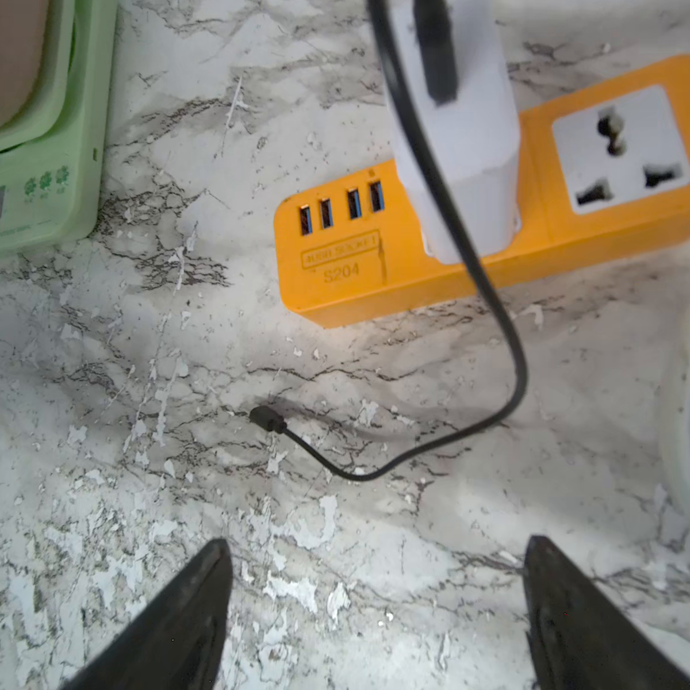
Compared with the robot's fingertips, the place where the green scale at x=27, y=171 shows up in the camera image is higher.
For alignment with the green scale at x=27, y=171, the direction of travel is left.
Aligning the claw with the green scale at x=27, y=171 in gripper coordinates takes 214 millimetres left and 70 millimetres up.
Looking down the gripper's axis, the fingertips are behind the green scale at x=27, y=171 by 196 millimetres.
